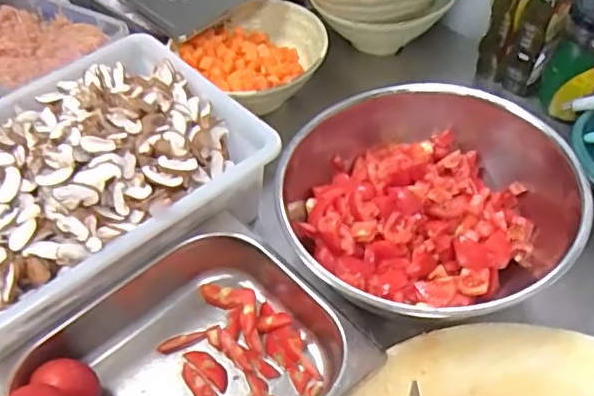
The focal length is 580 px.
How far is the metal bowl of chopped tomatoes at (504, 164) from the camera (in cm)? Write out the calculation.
Edges: (275, 202), (593, 202)
Real size ≈ 34.7 cm
Size in the image = 593 − 275 = 318 px
Depth = focal length × real size / size in the image = 580 × 34.7 / 318 = 63.3 cm
